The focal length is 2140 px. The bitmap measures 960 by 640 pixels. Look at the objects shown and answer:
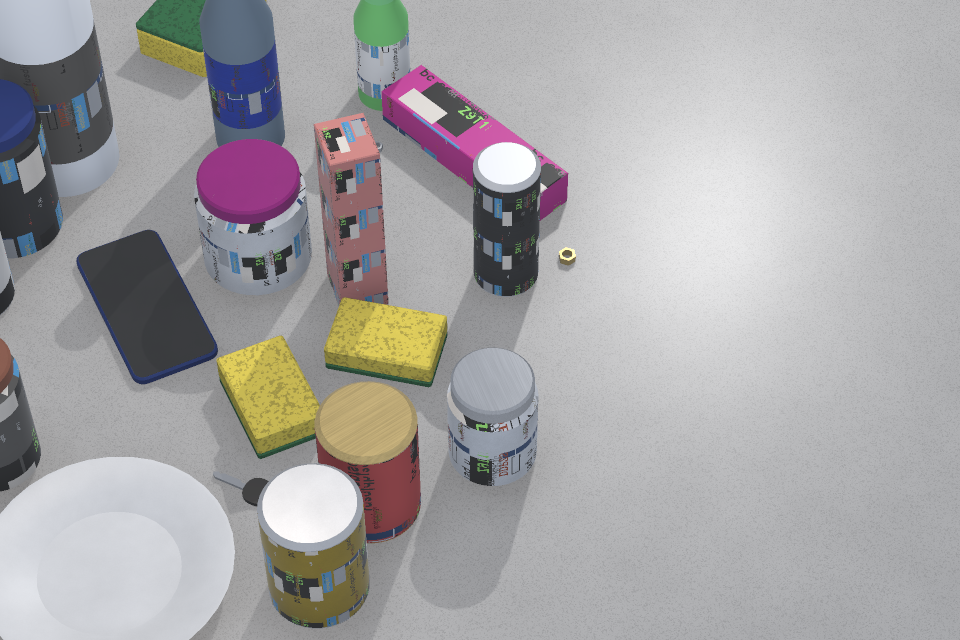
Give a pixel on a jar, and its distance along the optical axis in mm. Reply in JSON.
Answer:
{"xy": [253, 217], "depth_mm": 1673}

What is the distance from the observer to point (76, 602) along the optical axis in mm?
1560

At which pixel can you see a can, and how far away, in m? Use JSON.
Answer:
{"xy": [506, 218], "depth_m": 1.667}

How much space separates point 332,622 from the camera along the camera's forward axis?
154.3cm

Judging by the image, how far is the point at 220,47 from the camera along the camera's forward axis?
174.1 cm

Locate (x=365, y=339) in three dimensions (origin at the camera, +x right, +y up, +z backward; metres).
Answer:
(-0.090, -0.015, -1.687)

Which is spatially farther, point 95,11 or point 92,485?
point 95,11

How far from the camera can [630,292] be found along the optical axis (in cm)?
174.9

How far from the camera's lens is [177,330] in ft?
5.627

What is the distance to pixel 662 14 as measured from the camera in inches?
77.07

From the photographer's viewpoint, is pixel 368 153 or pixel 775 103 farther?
pixel 775 103

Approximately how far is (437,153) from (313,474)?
16.68 inches

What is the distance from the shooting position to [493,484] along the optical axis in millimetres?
1620

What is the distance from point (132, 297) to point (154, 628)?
31.4 centimetres

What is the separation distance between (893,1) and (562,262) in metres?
0.445

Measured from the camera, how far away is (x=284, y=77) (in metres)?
1.908

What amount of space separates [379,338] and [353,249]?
0.241 feet

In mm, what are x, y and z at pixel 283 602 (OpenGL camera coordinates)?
(-141, -202, -1533)

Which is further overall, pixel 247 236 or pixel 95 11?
pixel 95 11
